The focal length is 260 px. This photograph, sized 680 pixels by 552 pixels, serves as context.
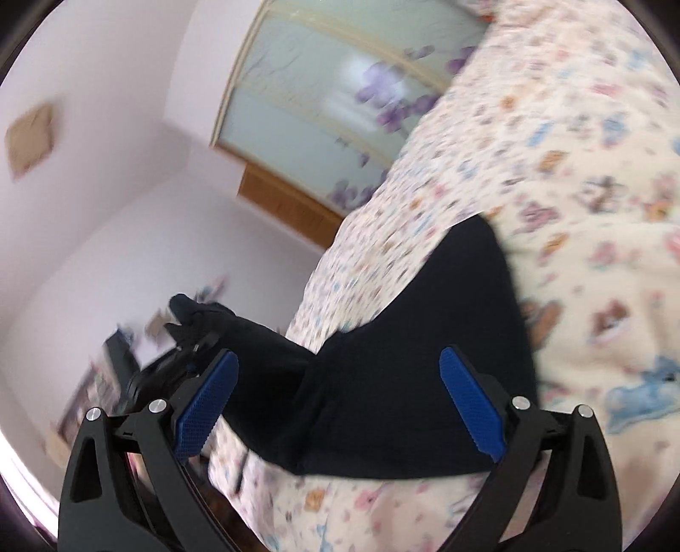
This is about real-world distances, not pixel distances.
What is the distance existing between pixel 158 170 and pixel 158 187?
288 millimetres

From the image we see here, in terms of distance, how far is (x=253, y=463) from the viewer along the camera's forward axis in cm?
43.7

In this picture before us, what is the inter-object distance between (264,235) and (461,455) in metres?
3.677

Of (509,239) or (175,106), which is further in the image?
(175,106)

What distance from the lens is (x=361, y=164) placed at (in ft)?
7.300

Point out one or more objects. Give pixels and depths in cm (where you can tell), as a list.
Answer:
- bedsheet [574, 212]
- pants [425, 361]: 20.0 cm

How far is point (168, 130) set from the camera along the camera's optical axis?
2.484 metres

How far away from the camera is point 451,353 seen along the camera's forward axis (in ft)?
0.336

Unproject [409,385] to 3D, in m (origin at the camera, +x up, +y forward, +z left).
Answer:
(-0.091, 0.199, -0.057)

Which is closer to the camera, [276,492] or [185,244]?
[276,492]

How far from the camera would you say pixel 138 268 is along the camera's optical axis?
229.0 centimetres

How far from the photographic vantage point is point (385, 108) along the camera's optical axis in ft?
5.887

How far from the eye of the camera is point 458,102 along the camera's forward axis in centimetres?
67.9

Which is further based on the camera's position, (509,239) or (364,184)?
(364,184)

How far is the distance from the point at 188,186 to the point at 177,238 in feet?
3.422

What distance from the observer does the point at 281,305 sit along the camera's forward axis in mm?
3059

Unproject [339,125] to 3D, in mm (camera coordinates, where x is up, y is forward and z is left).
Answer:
(1325, 2014, 4)

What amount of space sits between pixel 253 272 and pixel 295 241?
0.907m
